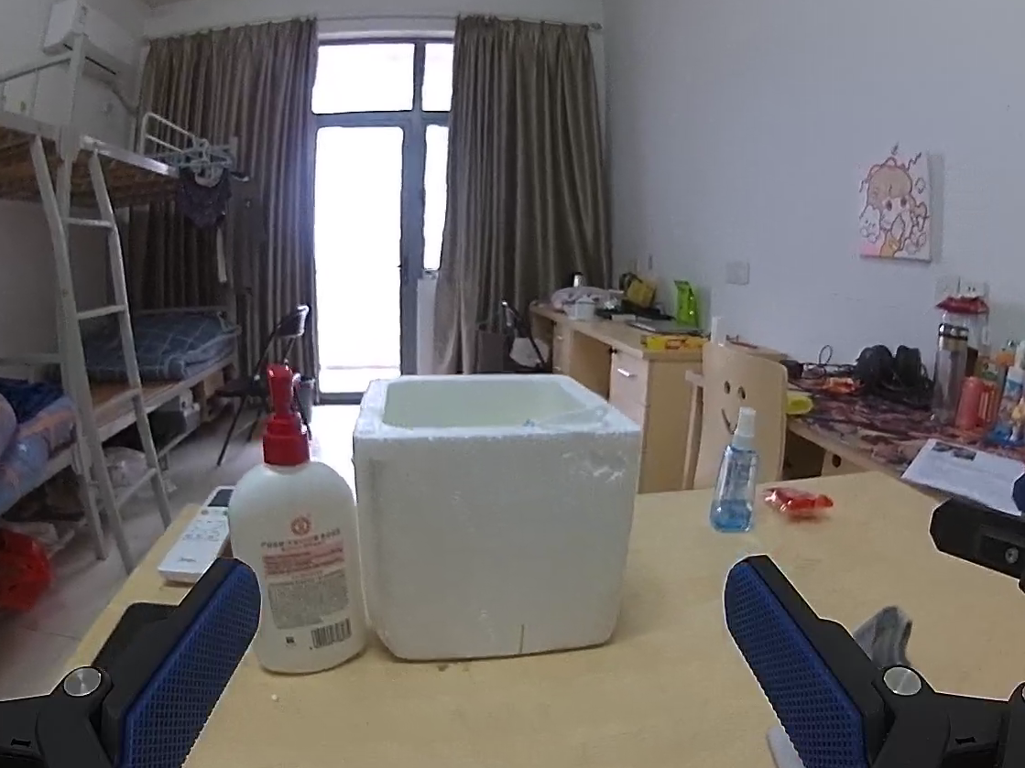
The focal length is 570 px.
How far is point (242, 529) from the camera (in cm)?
29.6
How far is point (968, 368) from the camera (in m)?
0.918
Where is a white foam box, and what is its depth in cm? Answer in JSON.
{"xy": [494, 484], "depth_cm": 32.5}
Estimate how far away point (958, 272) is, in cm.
102.2
